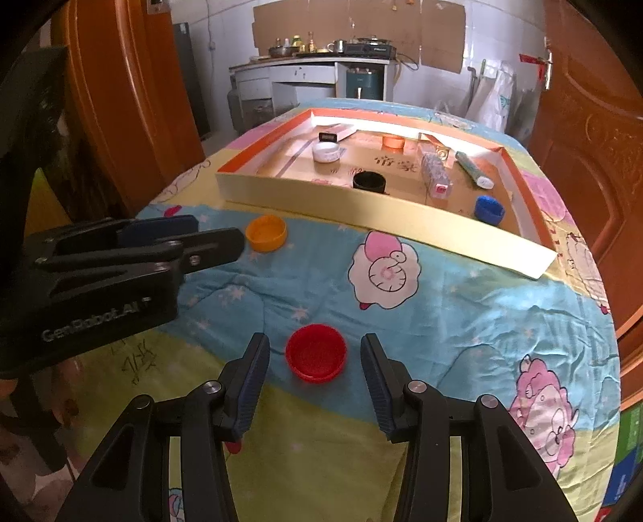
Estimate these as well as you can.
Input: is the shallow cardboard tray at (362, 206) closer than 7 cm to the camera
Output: No.
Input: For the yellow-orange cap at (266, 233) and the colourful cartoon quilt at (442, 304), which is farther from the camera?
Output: The yellow-orange cap.
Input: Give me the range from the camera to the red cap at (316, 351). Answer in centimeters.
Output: 12.6 cm.
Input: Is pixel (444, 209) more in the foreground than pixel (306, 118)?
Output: Yes.
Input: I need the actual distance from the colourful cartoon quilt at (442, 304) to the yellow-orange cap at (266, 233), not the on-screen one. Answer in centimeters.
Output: 13.3 cm.
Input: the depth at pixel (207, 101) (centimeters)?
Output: 208.3 cm.
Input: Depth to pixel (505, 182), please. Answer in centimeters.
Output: 22.5 cm.
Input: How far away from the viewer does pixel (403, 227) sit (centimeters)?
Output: 17.1 cm.
